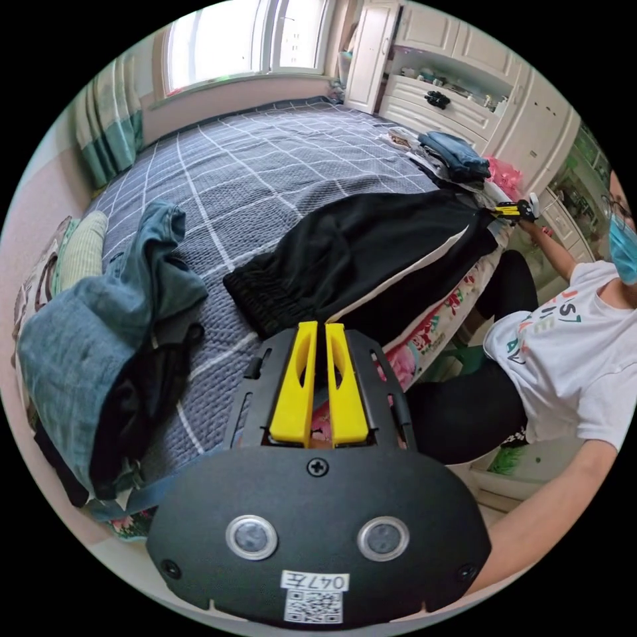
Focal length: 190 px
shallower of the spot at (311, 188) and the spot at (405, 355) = The spot at (405, 355)
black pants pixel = (371, 259)
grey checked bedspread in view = True
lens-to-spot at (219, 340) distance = 29.7 cm
